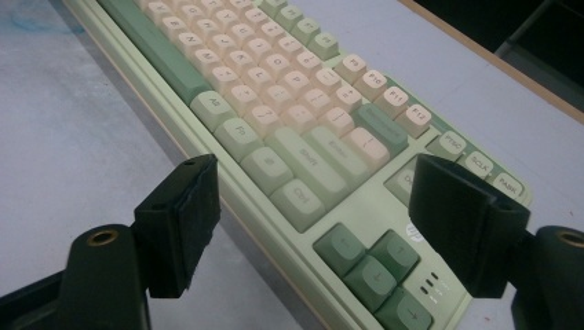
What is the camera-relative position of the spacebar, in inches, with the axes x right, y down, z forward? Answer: -2.3, -1.8, 6.6
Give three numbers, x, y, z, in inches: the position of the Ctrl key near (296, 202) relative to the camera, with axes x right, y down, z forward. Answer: 0.1, 0.7, 5.5
